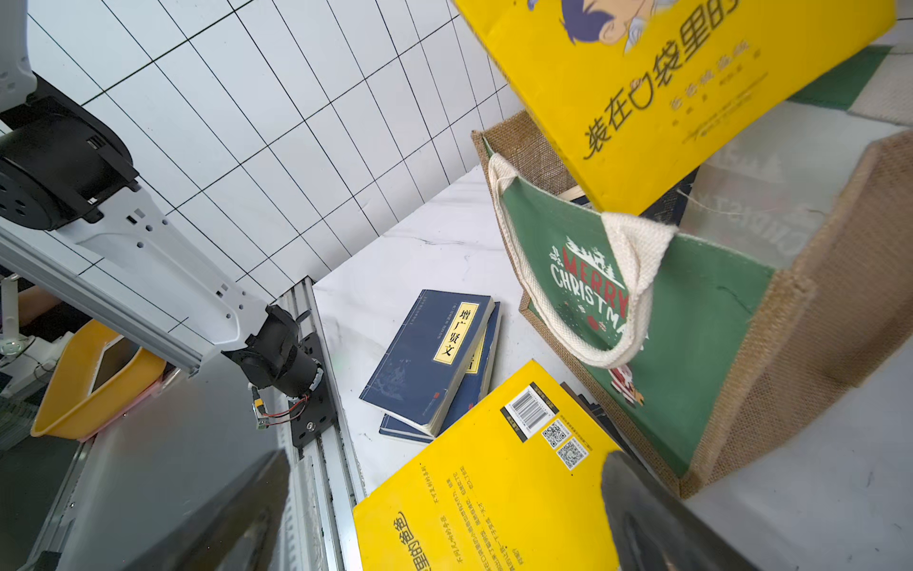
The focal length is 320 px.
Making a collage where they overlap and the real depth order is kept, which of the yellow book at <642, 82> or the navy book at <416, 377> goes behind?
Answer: the navy book
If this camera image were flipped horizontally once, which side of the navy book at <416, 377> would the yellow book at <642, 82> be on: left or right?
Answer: left
